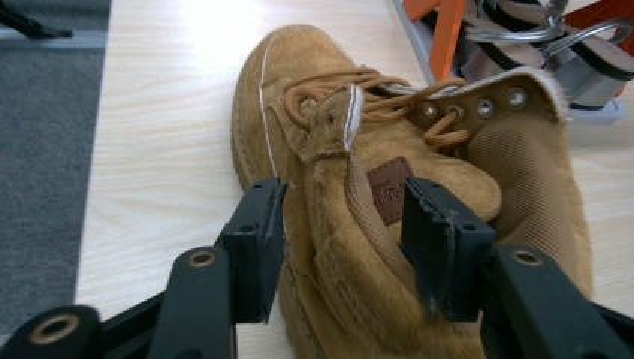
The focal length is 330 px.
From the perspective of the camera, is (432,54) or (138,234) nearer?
(138,234)

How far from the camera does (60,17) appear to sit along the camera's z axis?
1.150 metres

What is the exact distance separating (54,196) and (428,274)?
105.8cm

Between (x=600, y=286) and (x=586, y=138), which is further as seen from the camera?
(x=586, y=138)

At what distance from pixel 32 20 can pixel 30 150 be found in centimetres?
47.4

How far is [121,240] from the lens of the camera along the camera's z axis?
0.683 feet

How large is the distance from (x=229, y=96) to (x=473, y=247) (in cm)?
25.7

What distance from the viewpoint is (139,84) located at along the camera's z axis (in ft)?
0.892

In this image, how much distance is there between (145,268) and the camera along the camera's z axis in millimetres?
202

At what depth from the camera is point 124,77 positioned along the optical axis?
0.273 meters

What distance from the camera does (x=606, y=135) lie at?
36.8 cm

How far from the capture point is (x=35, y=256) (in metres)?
0.775

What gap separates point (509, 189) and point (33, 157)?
45.50 inches

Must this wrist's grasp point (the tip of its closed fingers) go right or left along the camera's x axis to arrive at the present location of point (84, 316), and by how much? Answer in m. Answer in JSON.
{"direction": "left", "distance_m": 0.049}

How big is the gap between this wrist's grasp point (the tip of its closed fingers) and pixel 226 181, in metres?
0.152

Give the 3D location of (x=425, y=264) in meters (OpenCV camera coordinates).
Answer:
(0.028, 0.022, 0.085)

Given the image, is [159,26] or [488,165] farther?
[159,26]

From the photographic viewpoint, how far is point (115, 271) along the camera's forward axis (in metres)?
0.198

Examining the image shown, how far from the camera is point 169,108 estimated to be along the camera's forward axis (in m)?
0.266

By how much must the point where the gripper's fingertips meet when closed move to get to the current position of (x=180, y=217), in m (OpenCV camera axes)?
(-0.104, 0.019, 0.109)

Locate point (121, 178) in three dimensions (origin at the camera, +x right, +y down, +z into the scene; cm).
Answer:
(-13.8, -0.1, 22.9)

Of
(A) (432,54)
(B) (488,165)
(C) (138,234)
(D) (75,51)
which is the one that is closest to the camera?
(B) (488,165)

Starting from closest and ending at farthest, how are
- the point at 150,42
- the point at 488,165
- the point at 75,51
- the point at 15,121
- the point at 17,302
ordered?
the point at 488,165 → the point at 150,42 → the point at 17,302 → the point at 15,121 → the point at 75,51

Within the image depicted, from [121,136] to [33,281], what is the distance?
766mm

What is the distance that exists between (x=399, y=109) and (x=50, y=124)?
1.143 meters

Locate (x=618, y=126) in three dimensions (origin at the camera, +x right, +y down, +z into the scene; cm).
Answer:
(35.7, -6.3, 38.2)

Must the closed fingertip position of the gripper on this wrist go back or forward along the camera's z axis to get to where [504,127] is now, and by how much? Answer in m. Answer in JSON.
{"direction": "forward", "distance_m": 0.029}
